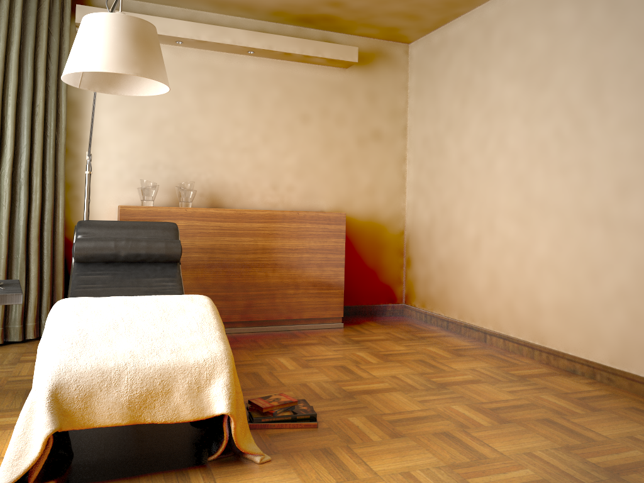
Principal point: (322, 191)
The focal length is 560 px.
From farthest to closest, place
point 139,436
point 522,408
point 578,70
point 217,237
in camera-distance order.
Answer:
point 217,237 → point 578,70 → point 522,408 → point 139,436

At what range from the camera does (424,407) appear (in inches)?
99.9

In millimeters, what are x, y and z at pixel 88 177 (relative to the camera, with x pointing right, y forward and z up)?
(-1442, 3439, 86)

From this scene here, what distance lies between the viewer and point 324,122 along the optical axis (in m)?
4.79

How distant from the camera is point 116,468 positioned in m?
1.84

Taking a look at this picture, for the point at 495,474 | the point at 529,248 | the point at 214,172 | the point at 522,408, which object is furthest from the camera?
the point at 214,172

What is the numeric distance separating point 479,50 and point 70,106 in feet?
10.0

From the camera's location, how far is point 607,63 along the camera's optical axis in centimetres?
308

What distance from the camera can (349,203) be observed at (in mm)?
4856

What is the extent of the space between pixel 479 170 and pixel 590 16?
1292 mm

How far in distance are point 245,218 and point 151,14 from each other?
176 centimetres

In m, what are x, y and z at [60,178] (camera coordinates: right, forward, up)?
(-1.80, 3.81, 0.09)

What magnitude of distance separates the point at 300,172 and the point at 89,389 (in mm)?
3124

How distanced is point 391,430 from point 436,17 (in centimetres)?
327

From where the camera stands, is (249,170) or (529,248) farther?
(249,170)

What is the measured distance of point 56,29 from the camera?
12.4ft

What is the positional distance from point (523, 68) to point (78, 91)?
10.4 feet

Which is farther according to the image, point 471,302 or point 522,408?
point 471,302

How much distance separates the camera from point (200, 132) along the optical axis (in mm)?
4407

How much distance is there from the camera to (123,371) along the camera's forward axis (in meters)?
1.78

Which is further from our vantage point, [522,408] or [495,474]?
[522,408]

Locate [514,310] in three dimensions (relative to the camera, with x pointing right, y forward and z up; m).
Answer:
(1.28, 3.68, -0.79)

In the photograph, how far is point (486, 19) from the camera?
13.4 feet
